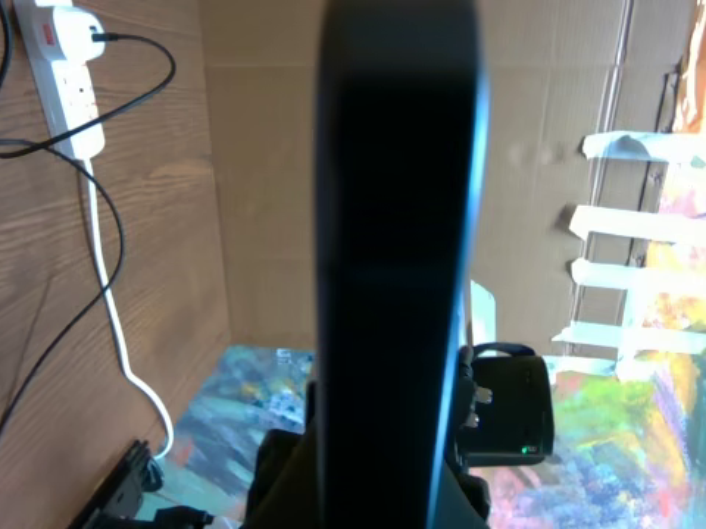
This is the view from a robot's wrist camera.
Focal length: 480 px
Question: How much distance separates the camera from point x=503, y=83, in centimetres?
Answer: 86.0 centimetres.

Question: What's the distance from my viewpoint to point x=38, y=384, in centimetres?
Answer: Point x=38, y=384 sits about 50.4 centimetres away.

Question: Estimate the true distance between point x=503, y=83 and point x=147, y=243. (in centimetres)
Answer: About 66.7 centimetres.

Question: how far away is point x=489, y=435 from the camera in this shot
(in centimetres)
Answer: 25.7 centimetres, roughly.

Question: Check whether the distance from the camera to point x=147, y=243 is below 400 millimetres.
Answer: No

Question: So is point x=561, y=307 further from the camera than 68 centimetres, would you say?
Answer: Yes

